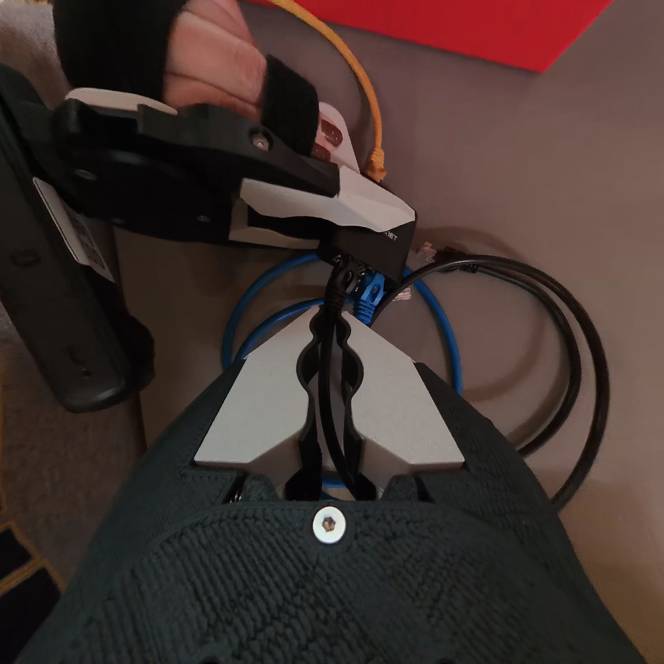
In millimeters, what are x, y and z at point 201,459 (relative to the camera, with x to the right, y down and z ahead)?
(-30, 30, 65)

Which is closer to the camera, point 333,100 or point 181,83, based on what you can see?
point 181,83

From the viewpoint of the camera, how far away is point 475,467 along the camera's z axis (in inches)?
2.48

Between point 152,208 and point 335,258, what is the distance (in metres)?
0.088

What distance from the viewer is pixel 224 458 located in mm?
65

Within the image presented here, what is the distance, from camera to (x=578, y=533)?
0.626 feet

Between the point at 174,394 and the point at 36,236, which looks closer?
the point at 36,236

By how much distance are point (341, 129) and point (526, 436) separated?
22.1cm

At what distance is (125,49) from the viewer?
0.296 ft

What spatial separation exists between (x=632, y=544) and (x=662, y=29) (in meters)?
0.339

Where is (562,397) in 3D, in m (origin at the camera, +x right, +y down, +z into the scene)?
(0.157, 0.045, 0.190)

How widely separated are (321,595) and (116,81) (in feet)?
0.500

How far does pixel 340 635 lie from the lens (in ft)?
0.127

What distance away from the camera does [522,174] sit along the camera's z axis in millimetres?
187

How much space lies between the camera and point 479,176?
0.189 metres

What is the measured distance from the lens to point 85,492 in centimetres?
18.4

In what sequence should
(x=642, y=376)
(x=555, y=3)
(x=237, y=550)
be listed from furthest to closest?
(x=642, y=376) → (x=555, y=3) → (x=237, y=550)
